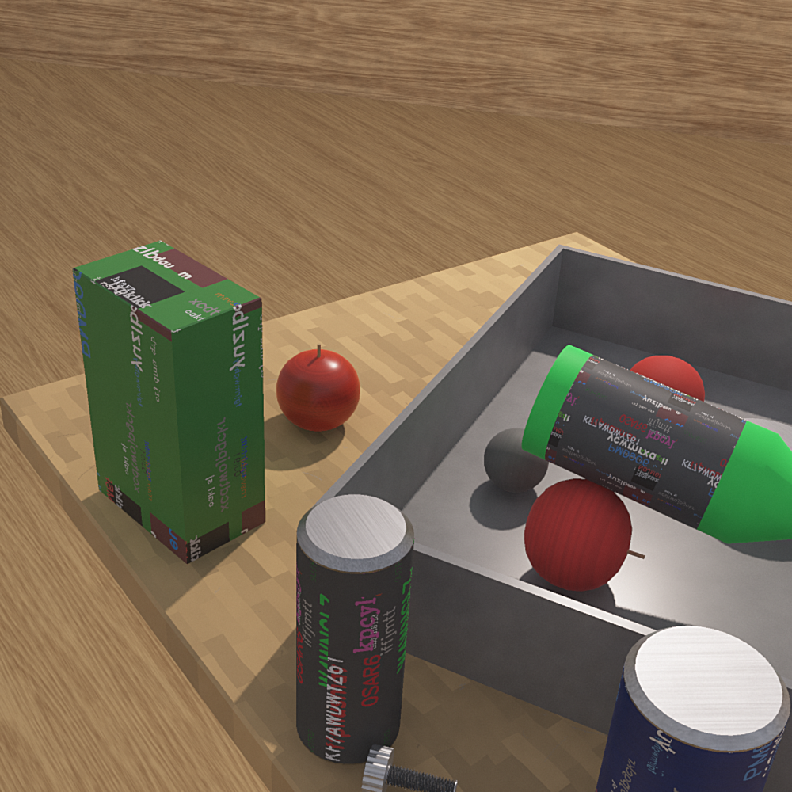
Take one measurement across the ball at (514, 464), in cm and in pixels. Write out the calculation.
Actual size ≈ 4.2 cm
Opposite edges: (493, 436), (532, 488)
Size in pixels = √((532 - 493)² + (488 - 436)²) = 65 px
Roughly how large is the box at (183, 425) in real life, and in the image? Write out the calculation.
Actual size ≈ 19.1 cm
Opposite edges: (161, 241), (199, 557)
Size in pixels = √((199 - 161)² + (557 - 241)²) = 318 px
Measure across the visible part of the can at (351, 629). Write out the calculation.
Actual size ≈ 5.1 cm
Opposite edges: (296, 629), (406, 629)
Size in pixels = 406 - 296 = 110 px
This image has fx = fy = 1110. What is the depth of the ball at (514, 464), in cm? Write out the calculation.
Distance = focal length × actual size / size in pixels = 1110 × 4.2 / 65 = 71.7 cm
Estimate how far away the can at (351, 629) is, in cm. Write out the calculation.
Distance = focal length × actual size / size in pixels = 1110 × 5.1 / 110 = 51.5 cm
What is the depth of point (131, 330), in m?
0.610
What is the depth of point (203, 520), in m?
0.659
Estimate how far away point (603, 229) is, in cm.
292.3
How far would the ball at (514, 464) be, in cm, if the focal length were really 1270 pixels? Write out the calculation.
Distance = focal length × actual size / size in pixels = 1270 × 4.2 / 65 = 82.1 cm
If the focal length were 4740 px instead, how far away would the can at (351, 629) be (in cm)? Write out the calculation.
Distance = focal length × actual size / size in pixels = 4740 × 5.1 / 110 = 219.8 cm
